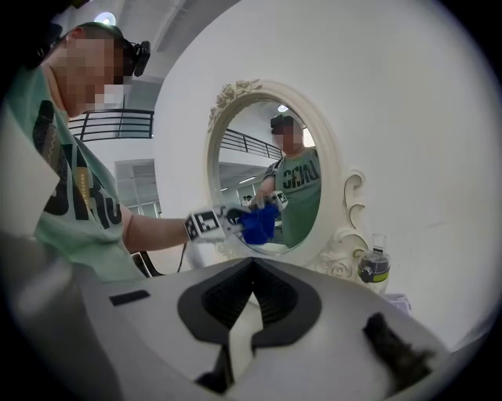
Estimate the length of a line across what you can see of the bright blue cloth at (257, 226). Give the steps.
Physical size ≈ 10.4 cm
Endpoints: (242, 233), (273, 220)
Size in the image = √((273 - 242)² + (233 - 220)²) = 34 px
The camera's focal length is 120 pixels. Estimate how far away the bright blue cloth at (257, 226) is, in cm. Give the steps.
Distance from the camera = focal length × physical size / size in the image = 120 × 10.4 / 34 = 36.7 cm
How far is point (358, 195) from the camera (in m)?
0.197
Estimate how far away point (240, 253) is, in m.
0.461
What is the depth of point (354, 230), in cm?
20.1
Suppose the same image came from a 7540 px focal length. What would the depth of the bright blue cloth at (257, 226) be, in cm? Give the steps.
Distance from the camera = focal length × physical size / size in the image = 7540 × 10.4 / 34 = 2306.4 cm
